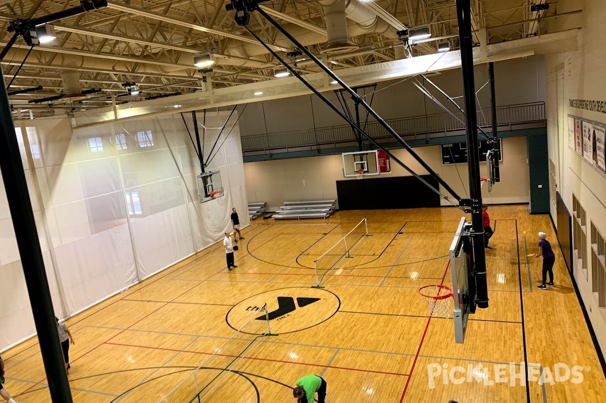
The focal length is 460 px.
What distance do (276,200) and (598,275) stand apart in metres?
22.4

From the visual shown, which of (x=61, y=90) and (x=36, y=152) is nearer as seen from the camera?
(x=36, y=152)

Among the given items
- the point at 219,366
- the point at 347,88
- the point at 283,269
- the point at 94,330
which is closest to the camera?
the point at 347,88

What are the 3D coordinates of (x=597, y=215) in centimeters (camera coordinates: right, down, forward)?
(561, 26, 870)

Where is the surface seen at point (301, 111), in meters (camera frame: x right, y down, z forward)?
(-0.08, -5.69, 28.65)

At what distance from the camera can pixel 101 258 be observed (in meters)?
16.4

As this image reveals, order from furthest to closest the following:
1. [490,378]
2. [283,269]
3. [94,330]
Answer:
[283,269] > [94,330] > [490,378]

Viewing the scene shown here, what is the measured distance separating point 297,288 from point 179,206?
8.14 metres

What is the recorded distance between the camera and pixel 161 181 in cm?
1953

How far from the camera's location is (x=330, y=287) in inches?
574

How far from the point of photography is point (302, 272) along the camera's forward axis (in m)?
16.5

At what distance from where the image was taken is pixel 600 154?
7792mm

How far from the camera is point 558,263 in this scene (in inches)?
575

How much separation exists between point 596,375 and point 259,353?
687 cm

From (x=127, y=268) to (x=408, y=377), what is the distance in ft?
40.3

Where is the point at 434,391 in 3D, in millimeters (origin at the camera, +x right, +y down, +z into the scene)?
(2427, 3529, 8449)

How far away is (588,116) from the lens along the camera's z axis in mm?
8912

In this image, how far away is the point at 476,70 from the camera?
2396 centimetres

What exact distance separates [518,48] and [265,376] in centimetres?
949

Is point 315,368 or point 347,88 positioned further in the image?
point 315,368

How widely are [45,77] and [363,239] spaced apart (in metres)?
13.7

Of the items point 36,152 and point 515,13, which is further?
point 515,13

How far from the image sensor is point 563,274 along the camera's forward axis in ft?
44.7
